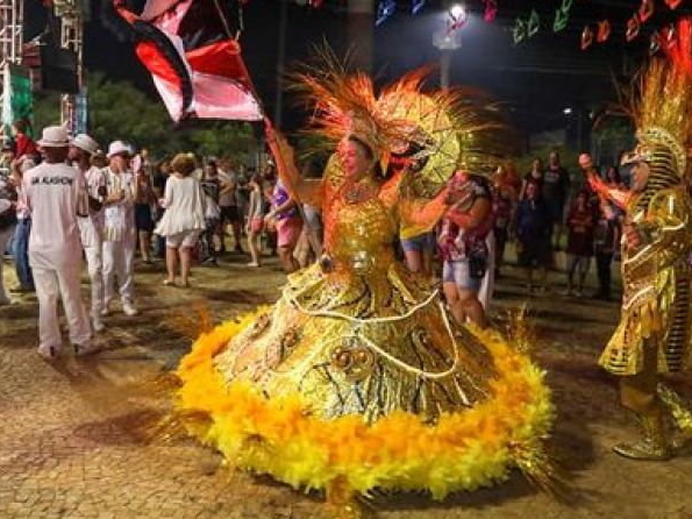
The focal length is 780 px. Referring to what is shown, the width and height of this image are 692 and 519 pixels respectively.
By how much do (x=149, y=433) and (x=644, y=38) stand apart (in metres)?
20.4

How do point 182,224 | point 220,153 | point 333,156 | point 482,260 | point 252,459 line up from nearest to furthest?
point 252,459
point 333,156
point 482,260
point 182,224
point 220,153

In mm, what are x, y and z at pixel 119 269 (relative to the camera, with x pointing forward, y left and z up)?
(8479, 2442, -107)

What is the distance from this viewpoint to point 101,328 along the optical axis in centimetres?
778

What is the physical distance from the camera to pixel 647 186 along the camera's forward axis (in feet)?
14.9

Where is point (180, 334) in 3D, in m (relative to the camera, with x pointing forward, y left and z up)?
(7.62, 1.60, -0.73)

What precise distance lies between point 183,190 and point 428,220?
5936 millimetres

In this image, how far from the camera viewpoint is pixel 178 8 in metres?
4.89

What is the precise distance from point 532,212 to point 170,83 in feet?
23.7

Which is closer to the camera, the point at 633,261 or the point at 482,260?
the point at 633,261

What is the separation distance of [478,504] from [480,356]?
44.8 inches

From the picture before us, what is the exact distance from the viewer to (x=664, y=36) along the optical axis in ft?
16.4

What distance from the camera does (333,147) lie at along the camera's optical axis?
5064mm

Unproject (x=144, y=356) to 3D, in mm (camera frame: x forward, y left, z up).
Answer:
(6856, 1753, -846)

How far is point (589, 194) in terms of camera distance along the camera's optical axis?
34.8 feet

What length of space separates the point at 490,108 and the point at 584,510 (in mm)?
2508

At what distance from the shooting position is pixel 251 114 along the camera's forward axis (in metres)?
4.59

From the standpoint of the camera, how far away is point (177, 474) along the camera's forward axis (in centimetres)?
433

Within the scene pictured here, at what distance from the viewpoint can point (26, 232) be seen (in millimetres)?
9922

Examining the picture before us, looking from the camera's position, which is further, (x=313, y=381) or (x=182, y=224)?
(x=182, y=224)

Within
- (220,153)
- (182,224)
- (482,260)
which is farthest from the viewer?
(220,153)

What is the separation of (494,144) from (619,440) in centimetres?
210

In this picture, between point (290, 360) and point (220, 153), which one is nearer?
point (290, 360)
